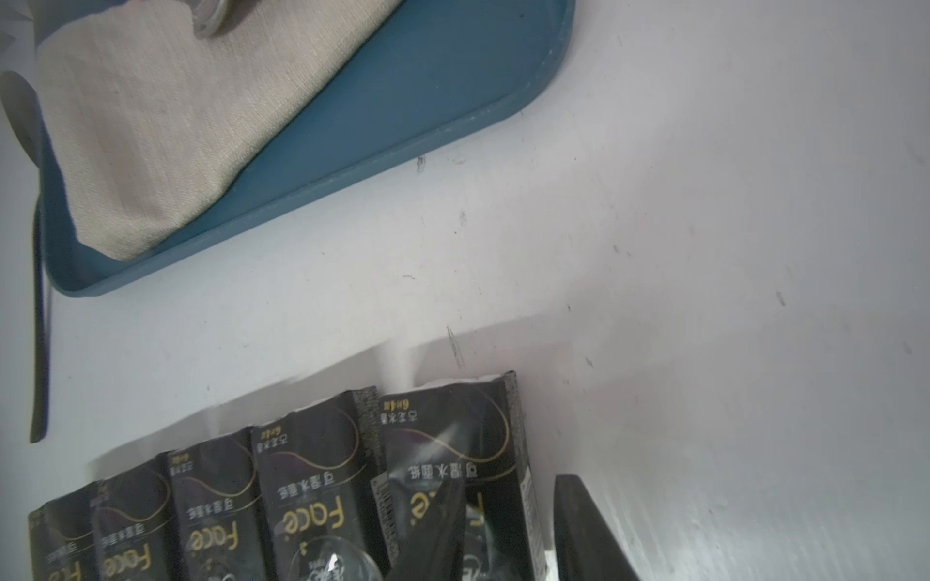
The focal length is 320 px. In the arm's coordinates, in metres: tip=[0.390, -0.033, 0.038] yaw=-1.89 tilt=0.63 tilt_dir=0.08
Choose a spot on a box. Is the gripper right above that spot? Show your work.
Box: pixel (453, 426)
Where the gripper would land: (496, 485)
Gap right in the image ≈ -0.013 m
Gap up in the image ≈ 0.015 m
Image right, in the arm's axes = (cos(yaw), sin(yaw)) = (cos(-1.89), sin(-1.89)) = (-0.314, -0.949)
Image up, in the arm's axes = (-sin(yaw), cos(yaw)) = (0.949, -0.314)
Move = gap right × image right + gap up × image up = -0.013 × (-0.314, -0.949) + 0.015 × (0.949, -0.314) = (0.018, 0.008) m
Goal = tip + move = (0.390, -0.033) + (0.018, 0.008) = (0.408, -0.025) m
Length of the move = √(0.018² + 0.008²) = 0.01970 m
Lined up (within 0.02 m)? 0.01970 < 0.02, so yes
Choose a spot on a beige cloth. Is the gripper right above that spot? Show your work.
Beige cloth: pixel (162, 107)
Where the gripper would land: (496, 485)
Gap right in the image ≈ -0.170 m
Gap up in the image ≈ 0.146 m
Image right, in the arm's axes = (cos(yaw), sin(yaw)) = (cos(-1.89), sin(-1.89)) = (-0.314, -0.949)
Image up, in the arm's axes = (-sin(yaw), cos(yaw)) = (0.949, -0.314)
Move = gap right × image right + gap up × image up = -0.170 × (-0.314, -0.949) + 0.146 × (0.949, -0.314) = (0.192, 0.115) m
Goal = tip + move = (0.390, -0.033) + (0.192, 0.115) = (0.582, 0.082) m
Length of the move = √(0.192² + 0.115²) = 0.224 m
Lined up (within 0.02 m)? 0.224 ≥ 0.02, so no
